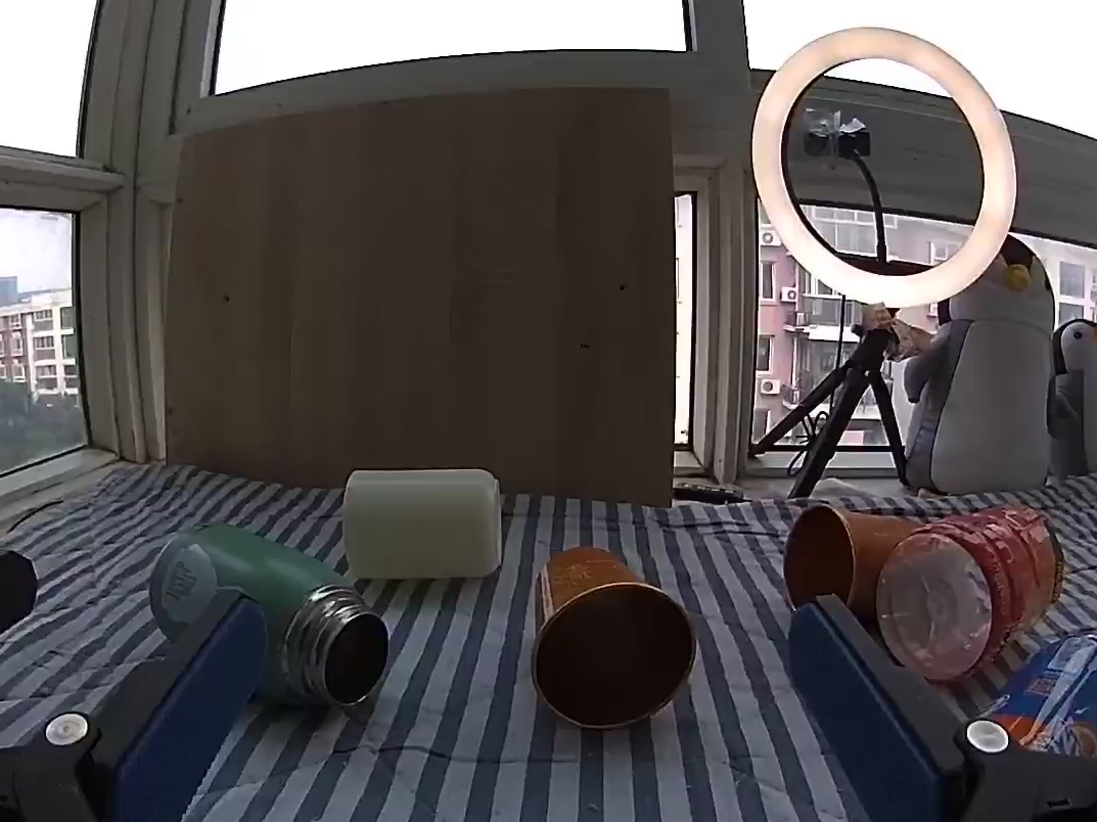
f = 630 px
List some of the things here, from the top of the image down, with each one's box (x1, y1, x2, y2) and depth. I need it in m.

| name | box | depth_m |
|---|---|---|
| ring light | [752, 28, 1016, 309] | 0.483 |
| brown wooden board | [165, 89, 676, 504] | 0.582 |
| black tripod | [749, 130, 927, 498] | 0.535 |
| penguin plush toy | [904, 236, 1055, 494] | 0.523 |
| brown paper cup | [784, 505, 926, 622] | 0.344 |
| green thermos bottle | [149, 524, 388, 706] | 0.246 |
| brown paper cup | [533, 547, 695, 729] | 0.282 |

